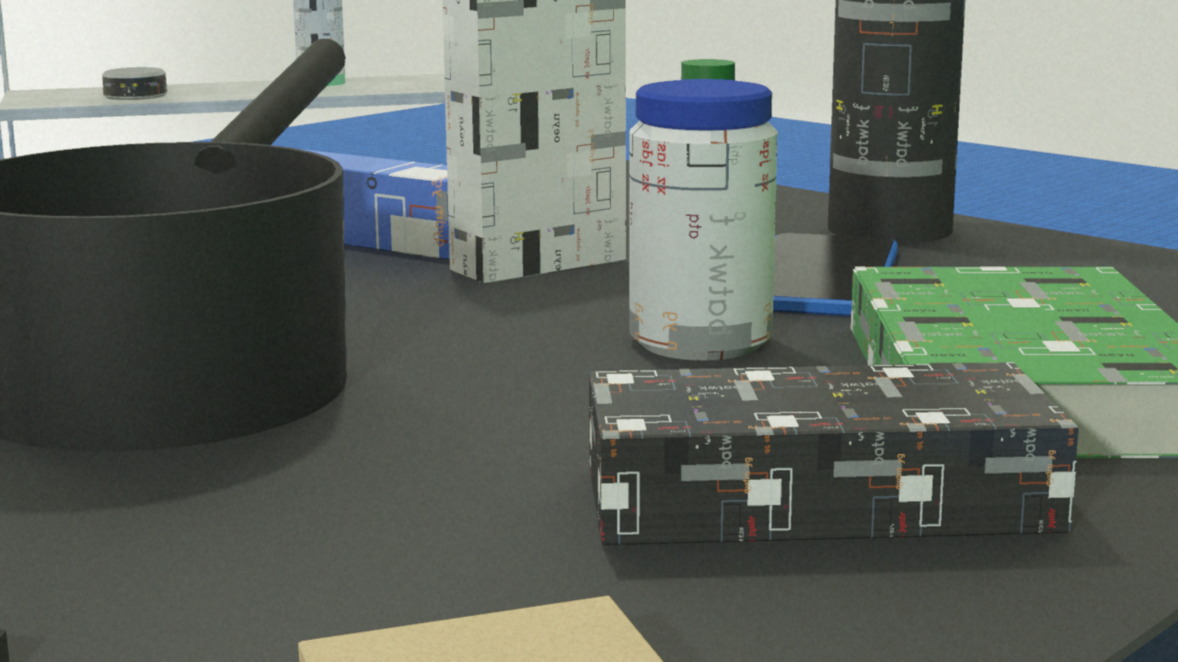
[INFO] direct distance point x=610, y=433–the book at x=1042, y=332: 0.24m.
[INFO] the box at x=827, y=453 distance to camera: 0.58m.
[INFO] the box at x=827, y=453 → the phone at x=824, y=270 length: 0.35m.
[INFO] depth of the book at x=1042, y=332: 0.72m.
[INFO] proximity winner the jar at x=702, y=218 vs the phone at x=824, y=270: The jar.
